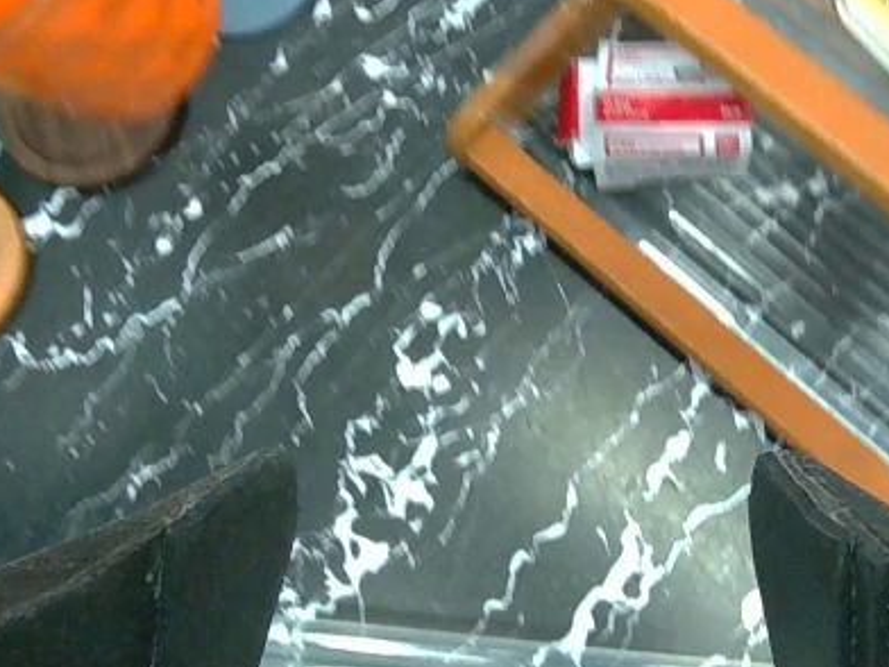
The lateral correction needed for the dark brown coaster located at 82,141 is to the left.
The axial distance from the jaws to the dark brown coaster located at 82,141 is 27.0cm.
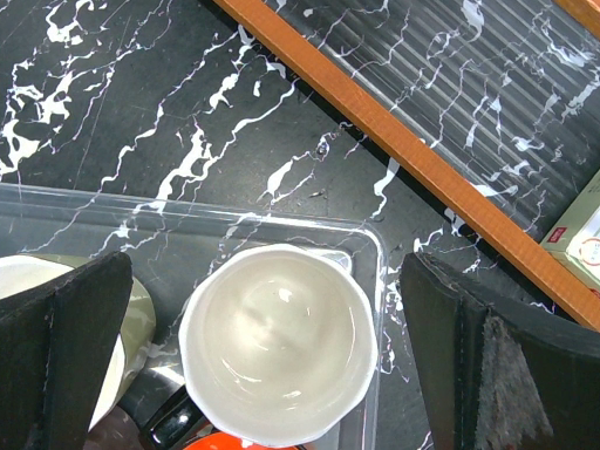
The lateral correction needed for the wooden rack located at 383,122 is to the right.
The axial distance from the jaws to the wooden rack is 14.9cm.
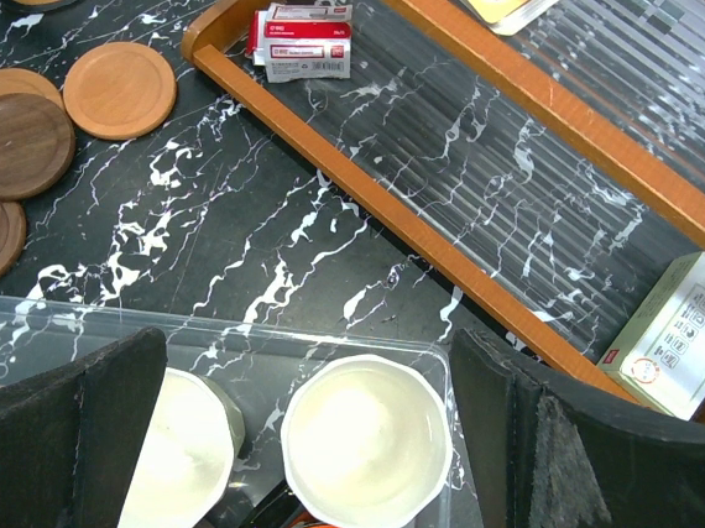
The lateral correction needed for the white cup located at 366,444 is to the right.
The axial distance from the jaws to the white cup located at 366,444 is 1.3cm.
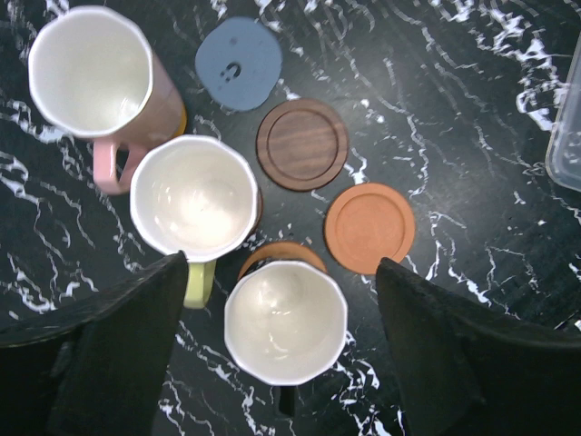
The lateral correction needed for the pink cup located at 91,73 is to the left.
The axial distance from the jaws to the olive cup located at 194,197 is 14.8cm.
